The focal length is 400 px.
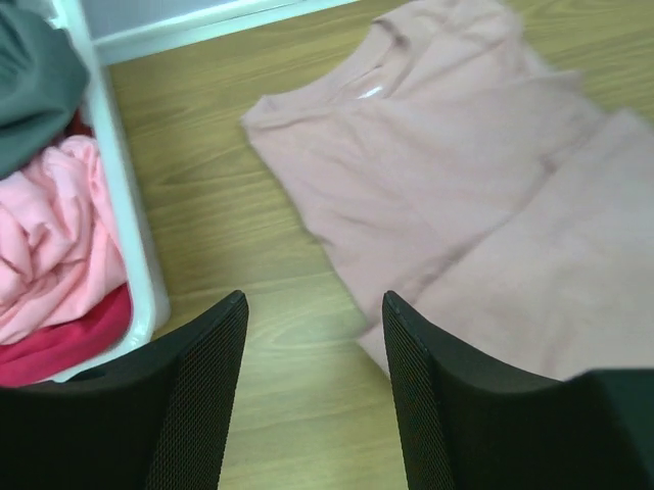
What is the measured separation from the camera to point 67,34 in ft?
0.90

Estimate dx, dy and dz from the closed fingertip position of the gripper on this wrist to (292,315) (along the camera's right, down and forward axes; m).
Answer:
(-0.025, 0.037, 0.189)

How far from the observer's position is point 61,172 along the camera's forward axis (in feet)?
0.85

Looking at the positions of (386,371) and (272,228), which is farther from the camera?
(272,228)

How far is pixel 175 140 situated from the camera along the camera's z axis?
1.258ft

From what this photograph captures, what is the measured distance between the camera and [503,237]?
1.082ft

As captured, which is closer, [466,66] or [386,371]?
[386,371]

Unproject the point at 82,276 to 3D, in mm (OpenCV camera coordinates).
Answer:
(-173, 18, 277)

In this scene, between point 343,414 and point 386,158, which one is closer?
point 343,414

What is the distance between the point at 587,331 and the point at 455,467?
30.3 centimetres

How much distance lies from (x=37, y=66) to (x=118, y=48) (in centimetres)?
19.4

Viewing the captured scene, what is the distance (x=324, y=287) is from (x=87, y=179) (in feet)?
0.63

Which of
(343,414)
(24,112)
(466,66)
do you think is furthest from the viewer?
(466,66)

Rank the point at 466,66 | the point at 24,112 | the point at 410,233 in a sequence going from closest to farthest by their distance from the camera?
the point at 24,112, the point at 410,233, the point at 466,66

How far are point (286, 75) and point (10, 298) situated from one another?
0.29 metres

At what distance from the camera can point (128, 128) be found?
0.39 meters

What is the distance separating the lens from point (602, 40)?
0.35 m

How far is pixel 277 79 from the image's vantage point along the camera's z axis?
0.38 meters

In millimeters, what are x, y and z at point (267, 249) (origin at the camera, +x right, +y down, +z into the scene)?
(-55, 0, 352)

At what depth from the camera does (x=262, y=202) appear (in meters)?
0.36

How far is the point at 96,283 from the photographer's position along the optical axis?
0.899 feet

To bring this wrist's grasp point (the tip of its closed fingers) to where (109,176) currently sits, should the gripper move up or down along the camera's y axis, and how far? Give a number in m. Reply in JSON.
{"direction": "up", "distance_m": 0.068}

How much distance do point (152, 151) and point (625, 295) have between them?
1.412ft

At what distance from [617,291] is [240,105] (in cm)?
36.4

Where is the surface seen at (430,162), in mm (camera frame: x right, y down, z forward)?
(88, -76, 350)

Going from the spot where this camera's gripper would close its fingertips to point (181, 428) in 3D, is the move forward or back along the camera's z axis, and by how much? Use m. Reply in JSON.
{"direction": "back", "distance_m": 0.064}

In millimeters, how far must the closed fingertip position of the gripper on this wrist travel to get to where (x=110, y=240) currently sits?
193
